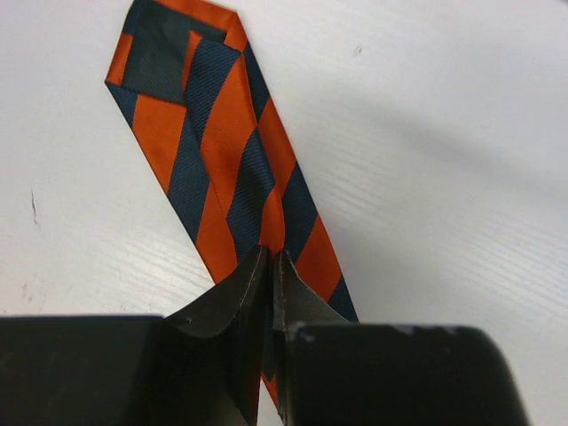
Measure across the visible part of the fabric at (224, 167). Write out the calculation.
Real size: about 6.6 cm
Endpoints: (166, 192), (288, 142)
Size in pixels = sqrt((288 - 166)^2 + (192 - 142)^2) = 132 px
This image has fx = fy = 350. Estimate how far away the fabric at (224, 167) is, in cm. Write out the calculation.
Distance = focal length * real size / size in pixels = 350 * 6.6 / 132 = 17.5 cm
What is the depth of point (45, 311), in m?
0.189
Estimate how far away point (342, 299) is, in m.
0.175
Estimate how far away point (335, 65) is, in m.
0.162
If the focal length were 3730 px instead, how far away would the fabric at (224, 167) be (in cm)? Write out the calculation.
Distance = focal length * real size / size in pixels = 3730 * 6.6 / 132 = 186.5 cm
